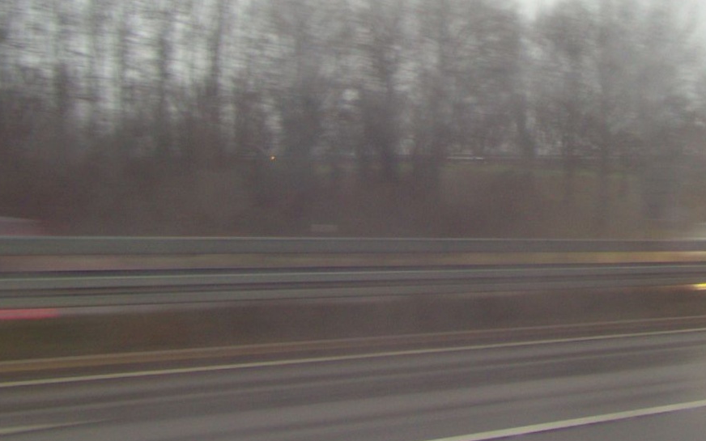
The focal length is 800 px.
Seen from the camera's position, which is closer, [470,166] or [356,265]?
[356,265]

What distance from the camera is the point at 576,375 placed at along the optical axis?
294 inches

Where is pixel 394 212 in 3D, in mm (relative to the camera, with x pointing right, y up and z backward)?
(1963, 365, -37112)

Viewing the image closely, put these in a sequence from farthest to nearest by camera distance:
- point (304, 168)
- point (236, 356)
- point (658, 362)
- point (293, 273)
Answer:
point (304, 168)
point (293, 273)
point (236, 356)
point (658, 362)

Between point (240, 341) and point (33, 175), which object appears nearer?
point (240, 341)

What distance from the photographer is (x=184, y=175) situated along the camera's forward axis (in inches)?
1433

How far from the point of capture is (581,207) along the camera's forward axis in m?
51.9

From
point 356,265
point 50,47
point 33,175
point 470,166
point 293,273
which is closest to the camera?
point 293,273

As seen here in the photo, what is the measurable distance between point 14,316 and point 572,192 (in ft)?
171

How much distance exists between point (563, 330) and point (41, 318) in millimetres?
7081

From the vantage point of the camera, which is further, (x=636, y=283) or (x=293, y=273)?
(x=636, y=283)

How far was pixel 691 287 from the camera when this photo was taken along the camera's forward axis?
1341 centimetres

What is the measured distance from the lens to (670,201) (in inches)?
1432

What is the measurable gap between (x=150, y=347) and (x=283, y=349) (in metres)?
1.46

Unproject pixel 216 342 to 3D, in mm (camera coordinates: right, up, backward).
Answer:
(-1481, -1286, -8824)

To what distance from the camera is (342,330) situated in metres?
9.61

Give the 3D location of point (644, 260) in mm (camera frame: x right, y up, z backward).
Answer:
(5097, -667, -13607)

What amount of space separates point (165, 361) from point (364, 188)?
29.2m

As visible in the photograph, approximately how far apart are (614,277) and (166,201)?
2565 cm

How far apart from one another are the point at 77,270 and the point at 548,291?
635cm

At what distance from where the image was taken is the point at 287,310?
397 inches

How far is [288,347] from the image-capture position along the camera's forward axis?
9.10 m

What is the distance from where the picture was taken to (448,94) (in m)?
42.2
